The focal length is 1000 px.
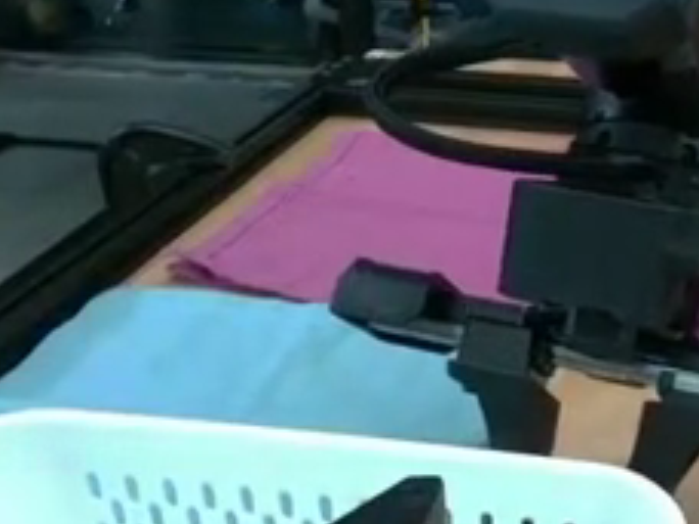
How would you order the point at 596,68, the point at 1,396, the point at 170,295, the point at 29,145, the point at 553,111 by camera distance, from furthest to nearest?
the point at 29,145 > the point at 553,111 > the point at 170,295 > the point at 1,396 > the point at 596,68

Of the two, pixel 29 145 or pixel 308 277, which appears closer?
pixel 308 277

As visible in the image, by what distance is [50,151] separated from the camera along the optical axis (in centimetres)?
325.6

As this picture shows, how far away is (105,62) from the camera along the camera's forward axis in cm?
385.5

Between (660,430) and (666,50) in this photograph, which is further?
(660,430)

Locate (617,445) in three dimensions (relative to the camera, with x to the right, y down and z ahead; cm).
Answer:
(10.7, 7.4, 38.6)

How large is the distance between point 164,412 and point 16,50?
3.762 metres

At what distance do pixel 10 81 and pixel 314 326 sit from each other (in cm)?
361.8

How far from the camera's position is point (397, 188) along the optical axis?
0.633 metres

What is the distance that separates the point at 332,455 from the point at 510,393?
7.2 cm

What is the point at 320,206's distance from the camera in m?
0.615

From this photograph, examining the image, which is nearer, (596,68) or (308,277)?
(596,68)

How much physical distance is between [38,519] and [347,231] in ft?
1.023

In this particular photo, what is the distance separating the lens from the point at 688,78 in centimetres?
27.1

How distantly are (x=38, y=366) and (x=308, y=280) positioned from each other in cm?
13.1

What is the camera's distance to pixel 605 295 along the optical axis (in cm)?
26.9

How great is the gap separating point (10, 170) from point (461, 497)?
303.3 cm

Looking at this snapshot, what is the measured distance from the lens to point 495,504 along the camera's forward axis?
253 mm

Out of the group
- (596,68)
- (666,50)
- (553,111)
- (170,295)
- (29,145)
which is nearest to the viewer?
(666,50)

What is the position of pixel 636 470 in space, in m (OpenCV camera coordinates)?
(0.090, 0.066, 0.301)

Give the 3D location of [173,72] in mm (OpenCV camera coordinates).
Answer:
(-584, -658, 3797)

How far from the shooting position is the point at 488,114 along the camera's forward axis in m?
0.731

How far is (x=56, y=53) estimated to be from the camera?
3.932 m
